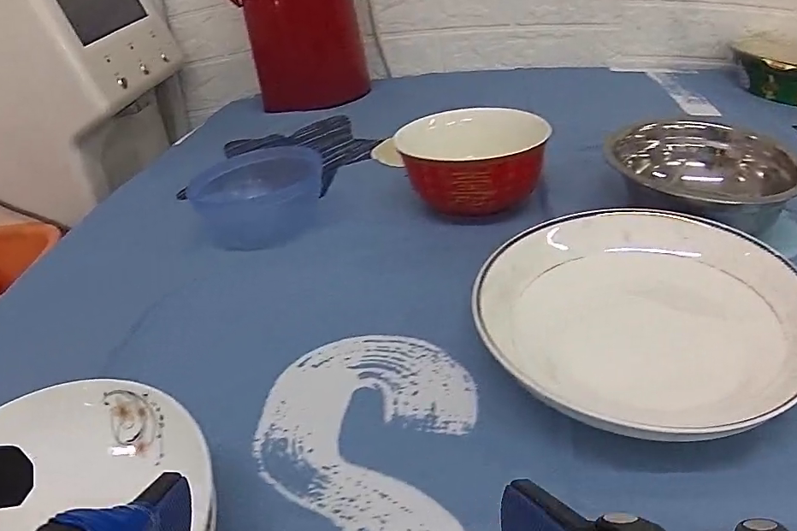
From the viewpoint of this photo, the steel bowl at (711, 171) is 38 cm away.
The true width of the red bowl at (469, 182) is 9 cm.
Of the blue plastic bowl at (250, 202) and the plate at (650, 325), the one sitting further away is the blue plastic bowl.
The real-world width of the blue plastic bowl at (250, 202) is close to 9 cm.
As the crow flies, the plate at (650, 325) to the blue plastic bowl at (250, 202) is 26 cm.
